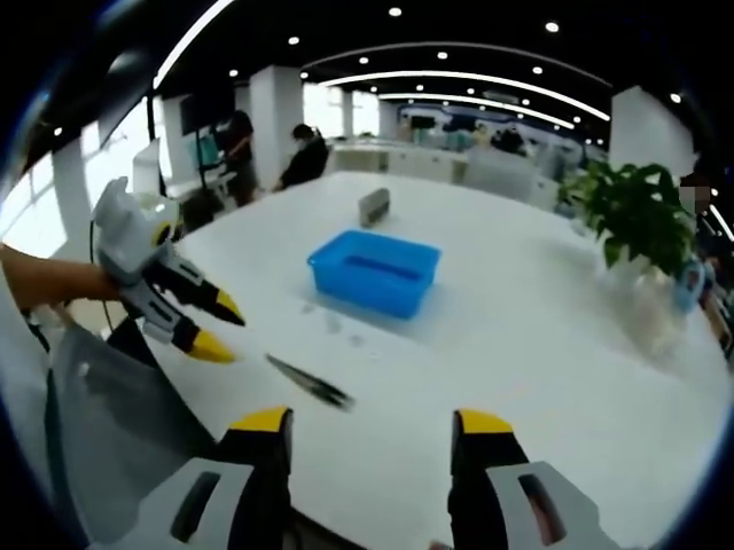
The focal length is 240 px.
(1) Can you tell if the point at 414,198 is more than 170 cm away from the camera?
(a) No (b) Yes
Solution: (a) No
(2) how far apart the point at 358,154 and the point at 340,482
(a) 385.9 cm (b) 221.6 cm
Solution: (a) 385.9 cm
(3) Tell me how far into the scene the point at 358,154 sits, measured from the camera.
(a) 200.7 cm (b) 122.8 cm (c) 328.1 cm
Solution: (c) 328.1 cm
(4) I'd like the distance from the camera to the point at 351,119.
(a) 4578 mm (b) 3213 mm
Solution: (a) 4578 mm
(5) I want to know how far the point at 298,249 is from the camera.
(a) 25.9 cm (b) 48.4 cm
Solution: (b) 48.4 cm
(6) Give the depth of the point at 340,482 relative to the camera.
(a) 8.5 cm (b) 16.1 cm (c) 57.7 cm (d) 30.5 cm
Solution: (b) 16.1 cm
